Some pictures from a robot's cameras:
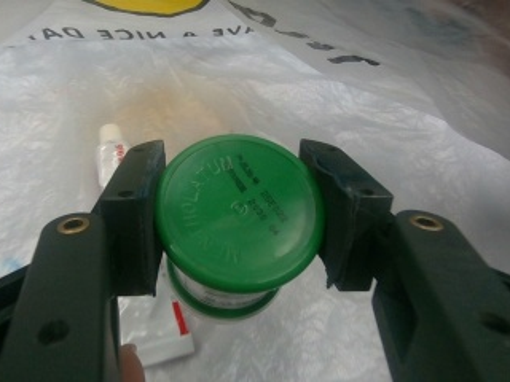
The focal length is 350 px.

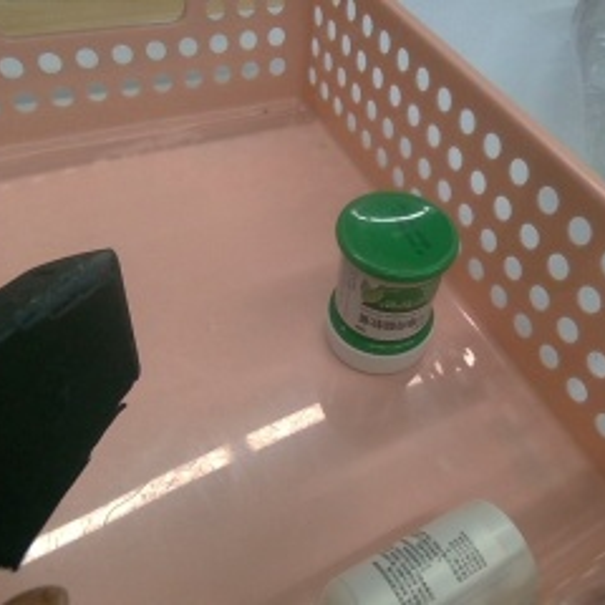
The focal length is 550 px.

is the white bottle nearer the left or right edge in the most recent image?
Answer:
Right
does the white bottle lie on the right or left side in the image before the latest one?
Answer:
Left
